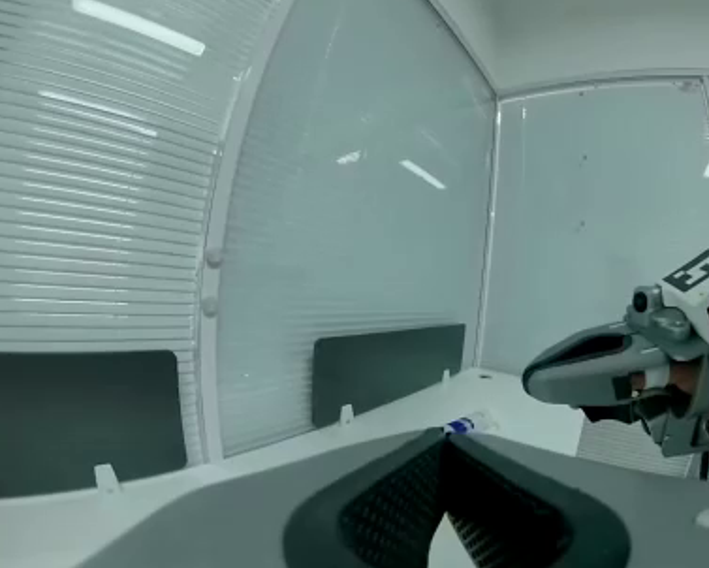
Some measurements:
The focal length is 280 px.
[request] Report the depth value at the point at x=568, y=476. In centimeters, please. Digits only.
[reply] 5.3
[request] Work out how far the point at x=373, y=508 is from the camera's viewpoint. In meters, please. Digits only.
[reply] 0.066
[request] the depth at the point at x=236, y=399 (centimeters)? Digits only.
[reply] 42.1
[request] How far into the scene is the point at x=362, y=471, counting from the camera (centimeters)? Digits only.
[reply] 7.5
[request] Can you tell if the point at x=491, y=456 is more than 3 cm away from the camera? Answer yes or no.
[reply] Yes.
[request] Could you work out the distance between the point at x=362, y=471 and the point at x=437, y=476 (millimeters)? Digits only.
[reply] 35
